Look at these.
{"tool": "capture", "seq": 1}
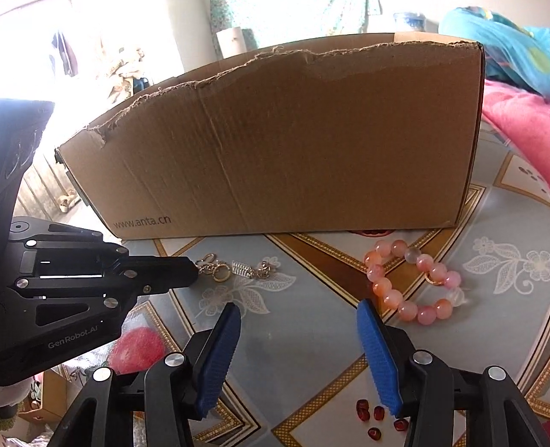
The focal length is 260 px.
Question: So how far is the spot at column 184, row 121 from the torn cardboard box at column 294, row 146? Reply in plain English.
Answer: Roughly 57 mm.

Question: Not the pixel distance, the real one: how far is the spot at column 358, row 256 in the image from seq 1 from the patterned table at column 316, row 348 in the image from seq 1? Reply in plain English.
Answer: Just about 56 mm.

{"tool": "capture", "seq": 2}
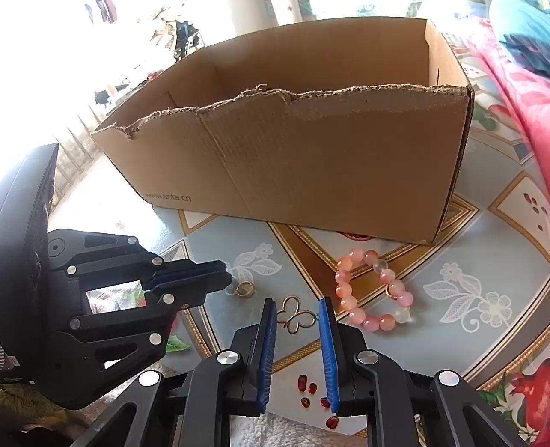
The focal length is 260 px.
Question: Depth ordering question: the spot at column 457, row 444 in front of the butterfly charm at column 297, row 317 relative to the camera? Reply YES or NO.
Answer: YES

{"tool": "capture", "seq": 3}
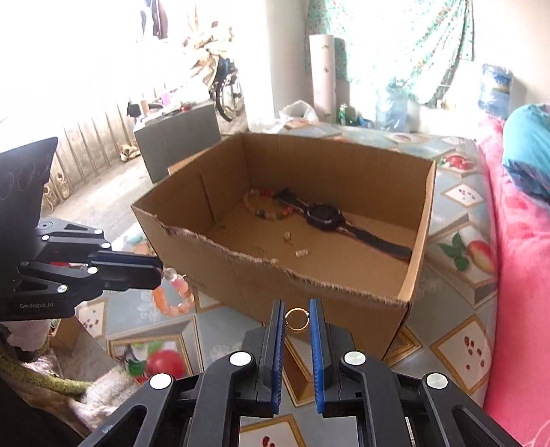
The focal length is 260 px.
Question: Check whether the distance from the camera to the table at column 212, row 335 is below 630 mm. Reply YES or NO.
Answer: YES

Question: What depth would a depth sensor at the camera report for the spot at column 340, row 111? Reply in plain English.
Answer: The camera is 2004 mm from the spot at column 340, row 111.

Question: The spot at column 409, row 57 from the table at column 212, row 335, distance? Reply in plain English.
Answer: The distance is about 2138 mm.

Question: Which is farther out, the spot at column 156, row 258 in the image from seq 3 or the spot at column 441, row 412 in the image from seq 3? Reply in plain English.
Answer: The spot at column 156, row 258 in the image from seq 3, it's more distant.

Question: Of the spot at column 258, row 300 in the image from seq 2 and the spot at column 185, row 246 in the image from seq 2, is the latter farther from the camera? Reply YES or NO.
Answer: YES

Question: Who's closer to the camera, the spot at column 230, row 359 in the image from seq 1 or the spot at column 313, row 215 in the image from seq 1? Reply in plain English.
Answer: Closer: the spot at column 230, row 359 in the image from seq 1

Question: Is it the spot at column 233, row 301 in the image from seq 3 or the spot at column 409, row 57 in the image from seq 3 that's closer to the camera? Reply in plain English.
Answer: The spot at column 233, row 301 in the image from seq 3 is the nearer one.

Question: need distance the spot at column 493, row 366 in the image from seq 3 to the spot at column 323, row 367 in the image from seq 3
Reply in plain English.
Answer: Approximately 237 mm.

